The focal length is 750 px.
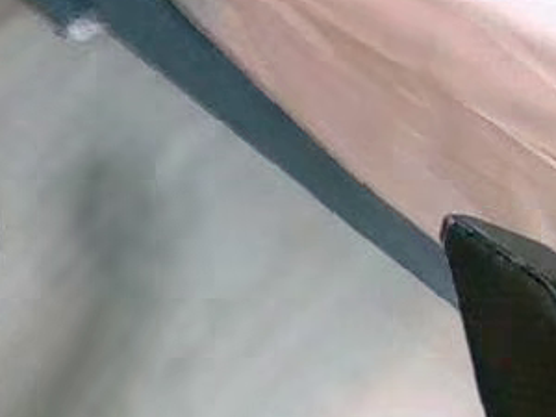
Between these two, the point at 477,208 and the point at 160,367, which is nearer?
the point at 477,208

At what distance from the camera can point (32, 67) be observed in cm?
82.5

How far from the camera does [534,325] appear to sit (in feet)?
0.302

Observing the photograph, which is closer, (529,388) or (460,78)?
(529,388)

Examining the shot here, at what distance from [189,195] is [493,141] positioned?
1.375 feet

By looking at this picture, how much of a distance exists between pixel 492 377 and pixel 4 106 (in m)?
0.799

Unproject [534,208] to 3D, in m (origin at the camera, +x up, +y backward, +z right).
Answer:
(0.001, -0.461, 0.144)

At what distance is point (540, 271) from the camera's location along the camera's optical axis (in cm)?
9.5

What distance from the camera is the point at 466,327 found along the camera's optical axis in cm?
11.1

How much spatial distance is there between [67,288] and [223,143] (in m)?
0.225

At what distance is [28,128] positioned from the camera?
81.1 cm

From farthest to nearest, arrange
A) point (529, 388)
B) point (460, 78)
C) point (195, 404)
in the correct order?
point (195, 404)
point (460, 78)
point (529, 388)

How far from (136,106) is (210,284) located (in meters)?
0.212

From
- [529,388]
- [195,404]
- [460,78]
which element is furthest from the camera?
[195,404]

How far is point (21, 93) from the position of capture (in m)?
0.819

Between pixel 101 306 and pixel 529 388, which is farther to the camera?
pixel 101 306

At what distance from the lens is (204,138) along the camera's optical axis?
814 millimetres

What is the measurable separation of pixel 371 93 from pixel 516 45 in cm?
11.7

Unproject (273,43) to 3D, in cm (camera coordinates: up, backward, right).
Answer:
(11.5, -52.3, -0.4)

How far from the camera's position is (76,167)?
80.3 cm

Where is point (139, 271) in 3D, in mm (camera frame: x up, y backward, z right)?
(-65, -781, -144)

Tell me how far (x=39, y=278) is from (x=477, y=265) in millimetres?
731

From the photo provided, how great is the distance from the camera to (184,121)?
2.679 feet
